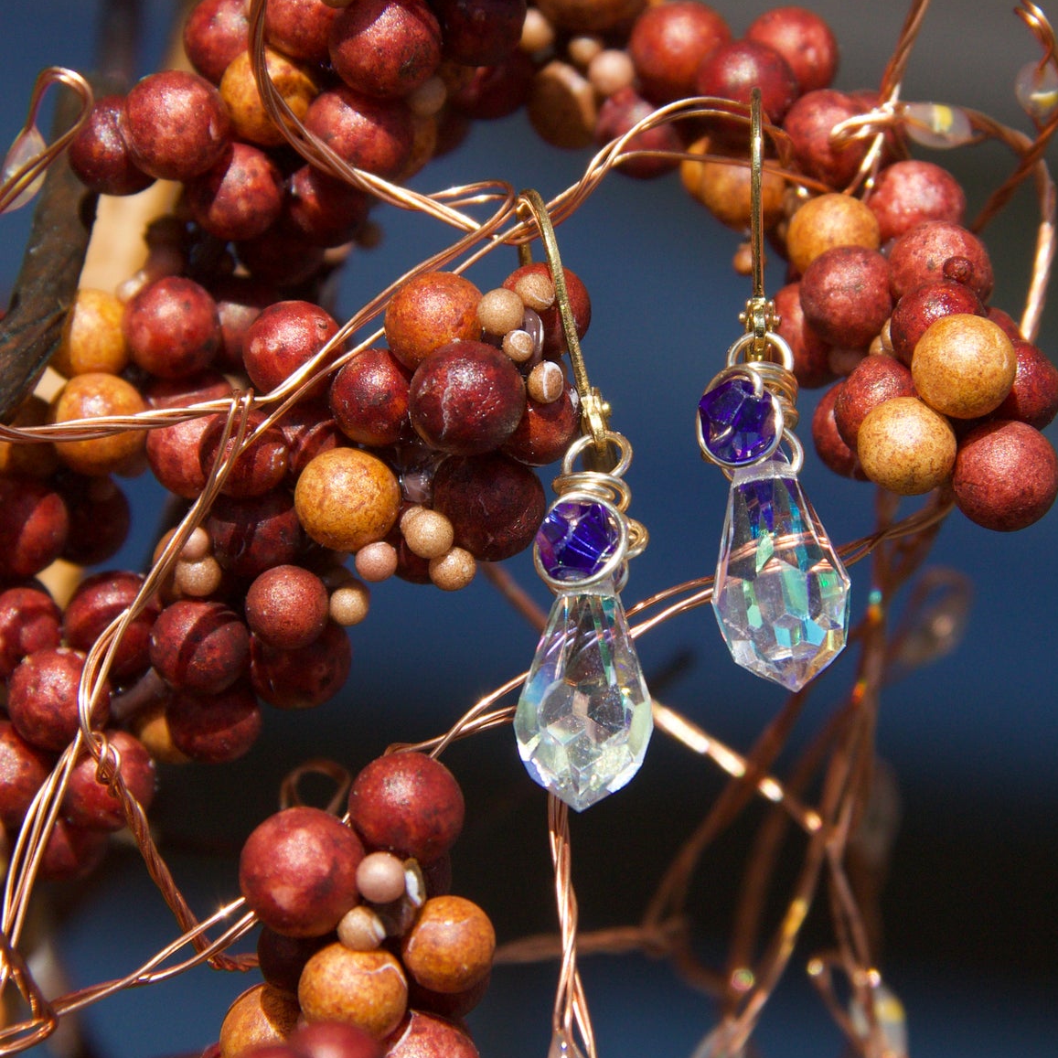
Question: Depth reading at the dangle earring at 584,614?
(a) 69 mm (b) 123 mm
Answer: (b)

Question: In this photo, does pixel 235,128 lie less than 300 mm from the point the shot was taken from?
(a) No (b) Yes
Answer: (b)

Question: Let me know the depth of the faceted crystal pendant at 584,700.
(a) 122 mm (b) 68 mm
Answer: (a)

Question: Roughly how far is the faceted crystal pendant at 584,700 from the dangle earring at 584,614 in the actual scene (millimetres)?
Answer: 4 mm

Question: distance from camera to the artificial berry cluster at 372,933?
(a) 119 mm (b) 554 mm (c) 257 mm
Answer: (a)

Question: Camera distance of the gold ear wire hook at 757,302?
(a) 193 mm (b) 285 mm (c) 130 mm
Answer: (c)

